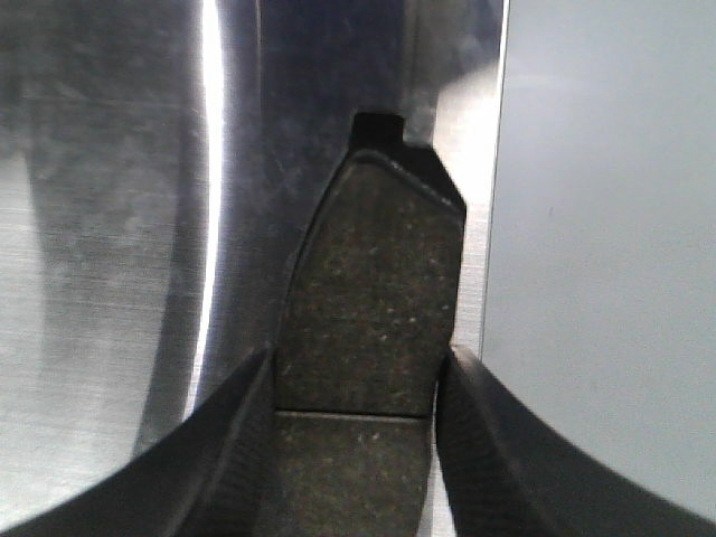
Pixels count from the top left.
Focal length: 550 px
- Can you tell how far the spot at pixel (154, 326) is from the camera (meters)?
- 0.261 m
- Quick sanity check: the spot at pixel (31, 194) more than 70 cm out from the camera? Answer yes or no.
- No
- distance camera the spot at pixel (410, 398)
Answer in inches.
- 4.5 in
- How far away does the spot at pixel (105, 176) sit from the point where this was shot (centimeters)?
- 26.6 cm
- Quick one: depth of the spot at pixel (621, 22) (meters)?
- 0.943 m
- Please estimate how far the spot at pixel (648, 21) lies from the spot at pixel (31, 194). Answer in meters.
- 1.003 m
